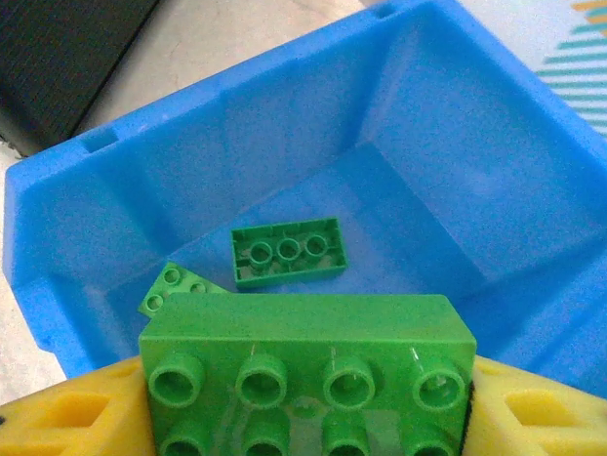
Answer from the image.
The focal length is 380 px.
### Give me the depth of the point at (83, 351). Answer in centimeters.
Maybe 16.1 cm.

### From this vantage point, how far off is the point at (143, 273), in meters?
The depth is 0.226 m.

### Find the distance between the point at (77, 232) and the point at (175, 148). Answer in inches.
I'd say 2.2 in.

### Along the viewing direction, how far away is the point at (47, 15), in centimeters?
The depth is 19.3 cm.

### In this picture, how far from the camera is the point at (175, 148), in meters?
Somewhere near 0.157 m.

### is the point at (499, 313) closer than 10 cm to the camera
no

